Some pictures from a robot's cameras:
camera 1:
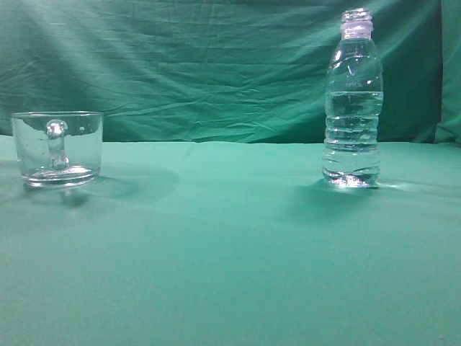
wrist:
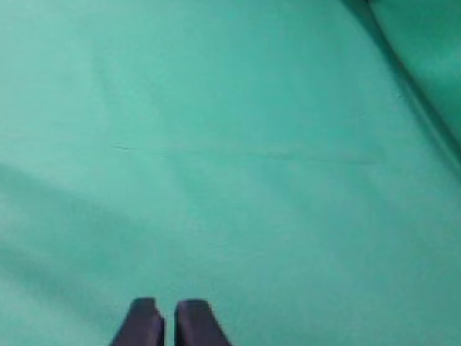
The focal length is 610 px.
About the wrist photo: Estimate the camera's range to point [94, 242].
Around 31.3 centimetres.
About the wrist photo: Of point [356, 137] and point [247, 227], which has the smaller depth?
point [247, 227]
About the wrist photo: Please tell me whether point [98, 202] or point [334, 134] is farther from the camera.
Farther: point [334, 134]
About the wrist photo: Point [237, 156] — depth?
Somewhere near 38.2 centimetres.
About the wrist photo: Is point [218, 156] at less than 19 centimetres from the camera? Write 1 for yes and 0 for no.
0
